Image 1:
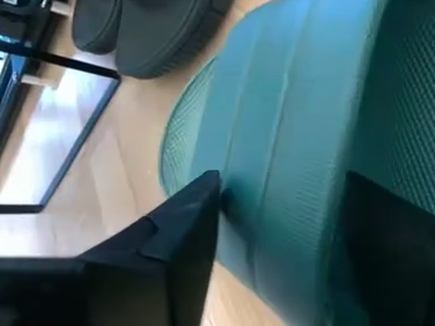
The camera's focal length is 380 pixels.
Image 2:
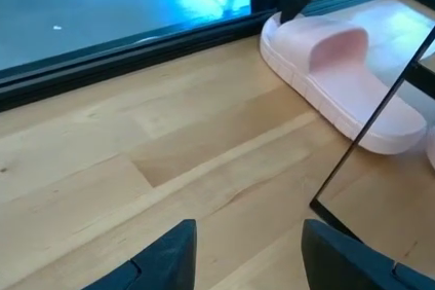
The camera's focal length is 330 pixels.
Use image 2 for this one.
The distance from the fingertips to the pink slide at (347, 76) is 353 millimeters.
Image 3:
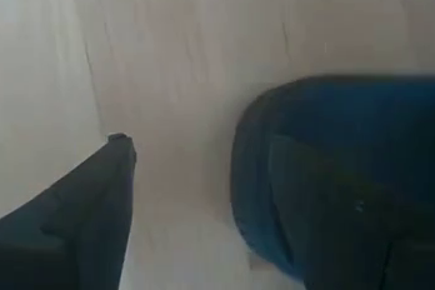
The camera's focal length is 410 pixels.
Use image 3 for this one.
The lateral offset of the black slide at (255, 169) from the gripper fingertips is 22 millimeters right.
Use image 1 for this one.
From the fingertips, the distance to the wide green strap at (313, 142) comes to 27 millimeters.
